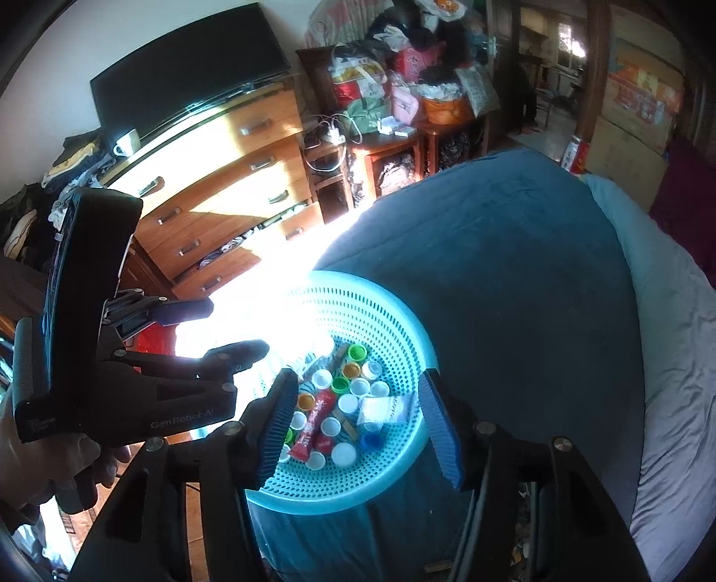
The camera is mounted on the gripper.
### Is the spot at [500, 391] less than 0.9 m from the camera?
yes

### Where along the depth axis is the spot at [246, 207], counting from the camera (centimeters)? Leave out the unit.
108.5

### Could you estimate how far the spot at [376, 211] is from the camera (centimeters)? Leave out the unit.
69.6

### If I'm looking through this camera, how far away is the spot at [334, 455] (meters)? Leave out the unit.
0.364

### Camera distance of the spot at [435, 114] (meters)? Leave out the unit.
1.248

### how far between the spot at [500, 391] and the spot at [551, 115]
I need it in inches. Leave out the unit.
167.6

